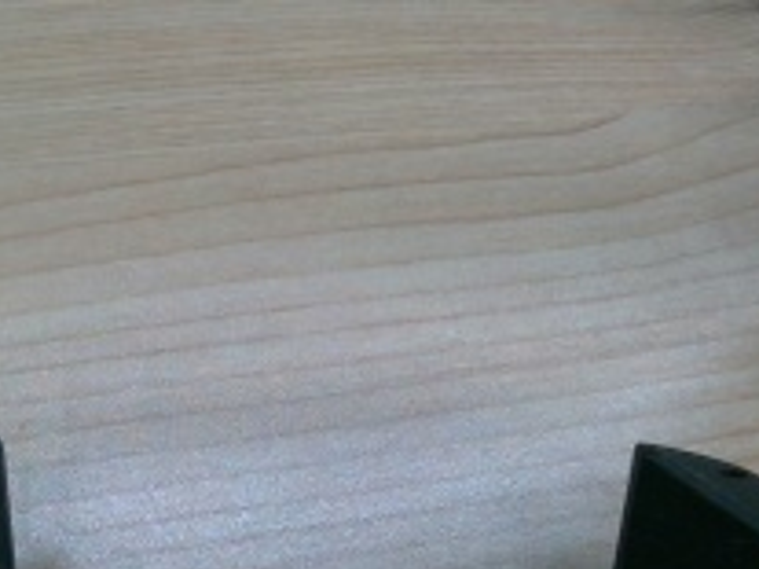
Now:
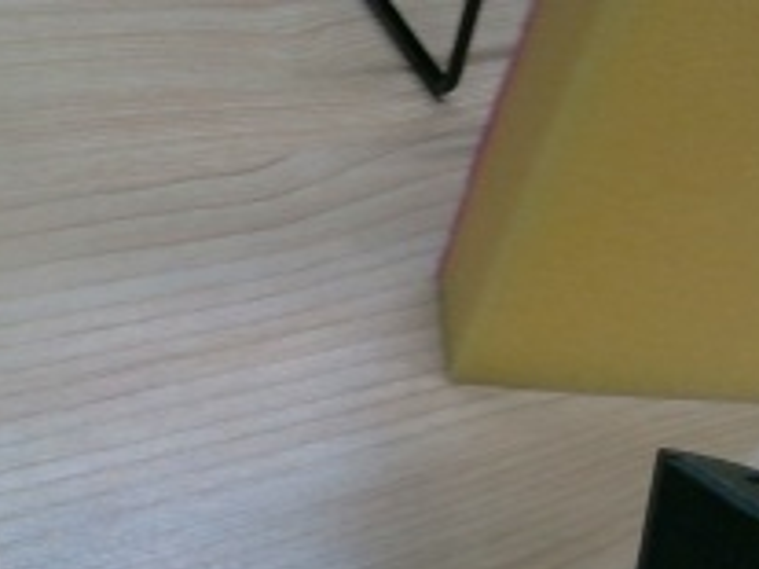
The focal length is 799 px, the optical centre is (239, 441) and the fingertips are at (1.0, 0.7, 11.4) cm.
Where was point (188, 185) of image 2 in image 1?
[499, 145]
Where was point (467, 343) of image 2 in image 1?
out of view
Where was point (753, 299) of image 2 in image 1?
out of view
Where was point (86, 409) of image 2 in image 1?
[391, 427]
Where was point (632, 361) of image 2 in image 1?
out of view
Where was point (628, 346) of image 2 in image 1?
out of view
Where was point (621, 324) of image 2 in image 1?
out of view
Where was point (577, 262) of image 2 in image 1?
out of view
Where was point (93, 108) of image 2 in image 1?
[375, 40]
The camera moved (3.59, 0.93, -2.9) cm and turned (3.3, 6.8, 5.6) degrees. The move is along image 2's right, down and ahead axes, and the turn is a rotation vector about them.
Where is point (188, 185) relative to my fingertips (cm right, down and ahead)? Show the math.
Same point in image 1: (499, 145)
Lens distortion: small
Without the rotation = (499, 145) rotated by (-3.3, -6.8, -5.6) degrees = (368, 186)
Shift in x = 368 − 188 = 180 px
Pixels from centre = 368 − 239 = 129 px
Depth = (focal length × move right − pixels from centre × move ahead) / shift = (799 × 3.59 − 129 × (-2.9)) / 180 = (2868.41 − (-374.1)) / 180 = 3242.51 / 180 = 18.0 cm
Right of the camera = (x − centre x) × depth / focal length = (188 − 239) × 18.0 / 799 = -1.1 cm
Down from the camera = (y − centre y) × depth / focal length = (185 − 441) × 18.0 / 799 = -5.8 cm
Offset = (right, down, depth) − fingertips = (-1.1, -5.8, 18.0) − (1.0, 0.7, 11.4) = (-2.1, -6.5, 6.6) cm
Would the fingertips close on that exact spot? no
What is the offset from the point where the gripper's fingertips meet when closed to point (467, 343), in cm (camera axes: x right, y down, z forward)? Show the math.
Same point in image 1: out of view, so can't triangulate
Depth ≈ 14.5 cm
Right of the camera = (x − centre x) × depth / focal length = (467 − 239) × 14.5 / 799 = 4.1 cm
Down from the camera = (y − centre y) × depth / focal length = (343 − 441) × 14.5 / 799 = -1.8 cm
Offset = (right, down, depth) − fingertips = (4.1, -1.8, 14.5) − (1.0, 0.7, 11.4) = (3.1, -2.5, 3.1) cm
Would the fingertips close on that exact spot? no
